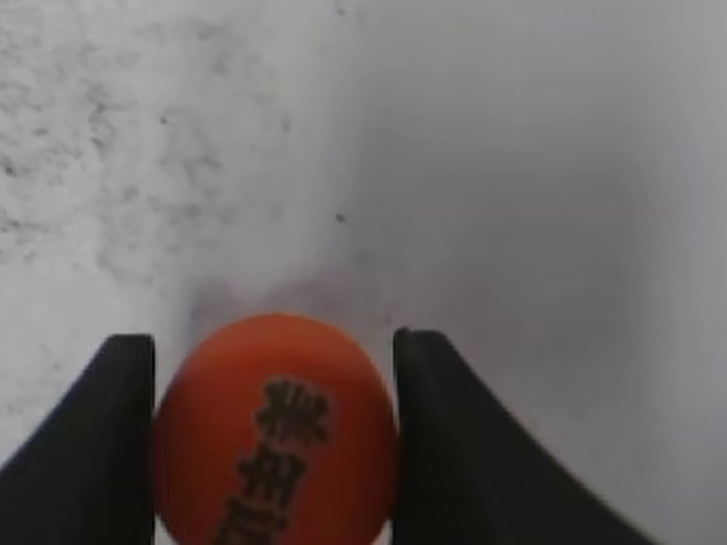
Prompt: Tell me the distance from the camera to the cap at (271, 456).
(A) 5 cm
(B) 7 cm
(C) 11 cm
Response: C

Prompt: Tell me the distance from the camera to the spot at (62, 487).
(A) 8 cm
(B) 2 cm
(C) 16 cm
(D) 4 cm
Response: A

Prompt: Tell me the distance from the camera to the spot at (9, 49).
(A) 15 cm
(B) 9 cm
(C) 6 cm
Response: A

